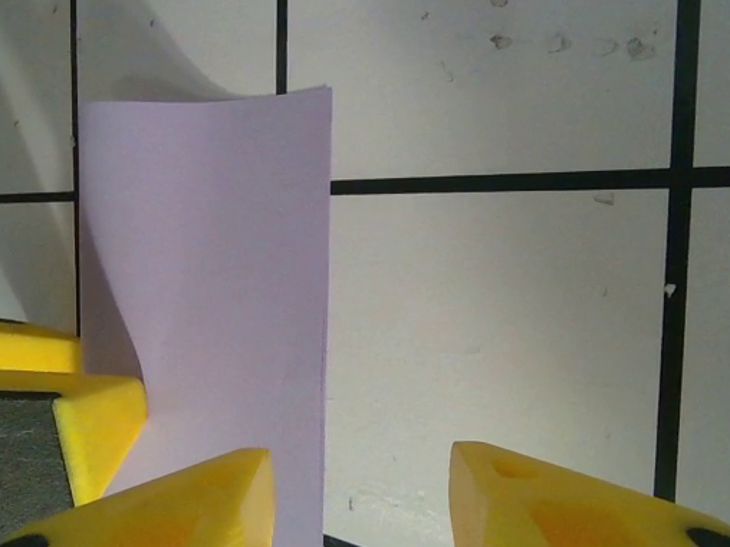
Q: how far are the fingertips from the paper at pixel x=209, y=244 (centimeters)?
~10.6 cm.
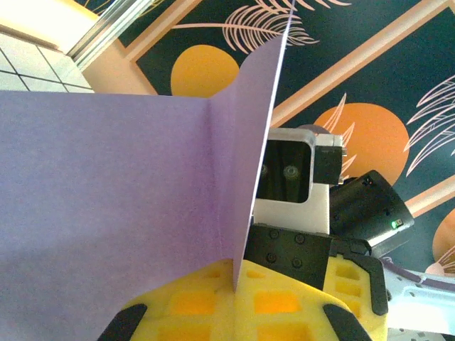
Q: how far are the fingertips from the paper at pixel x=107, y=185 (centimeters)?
~8.4 cm.
